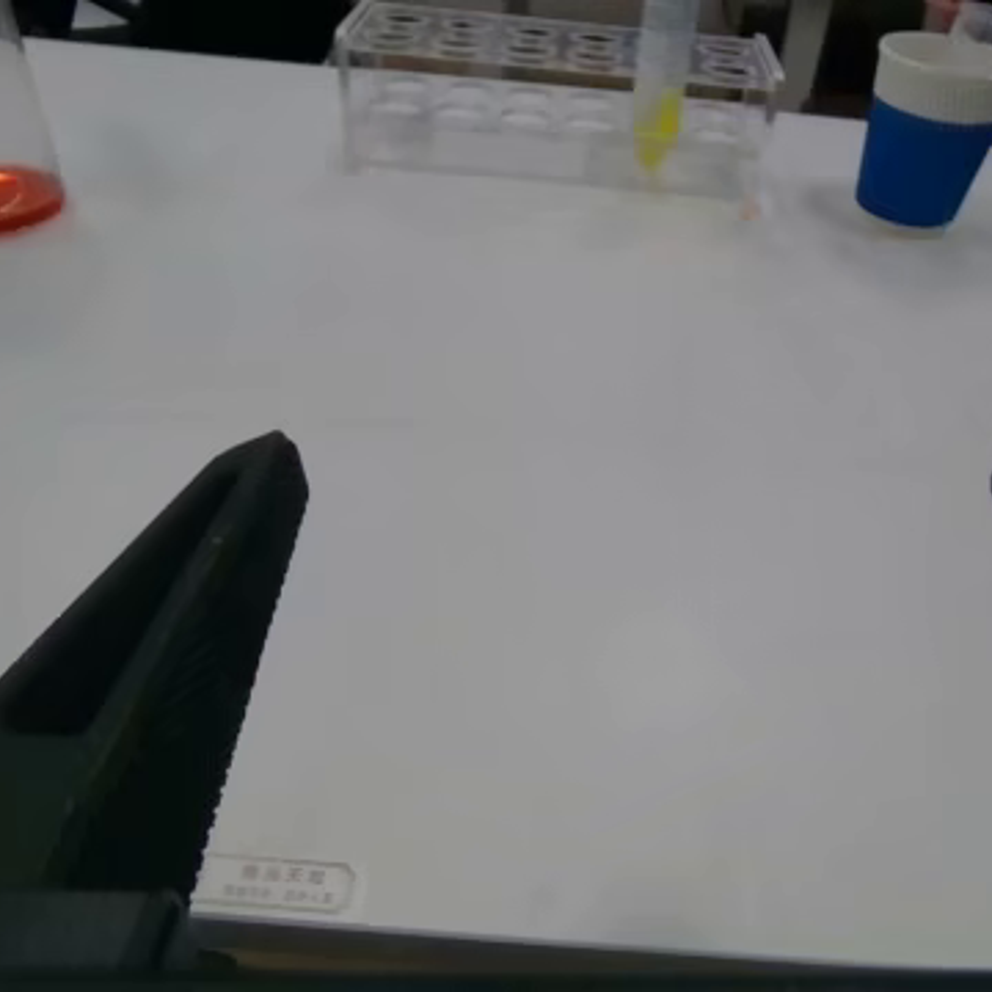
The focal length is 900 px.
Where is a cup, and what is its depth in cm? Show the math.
Location: (941, 95)
Endpoints: (871, 115), (987, 148)
Size in pixels = √((987 − 871)² + (148 − 115)²) = 121 px
Actual size ≈ 6.3 cm
Distance = focal length × actual size / size in pixels = 900 × 6.3 / 121 = 46.9 cm
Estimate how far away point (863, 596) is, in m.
0.303
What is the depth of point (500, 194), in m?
0.502
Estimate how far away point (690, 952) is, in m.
0.214
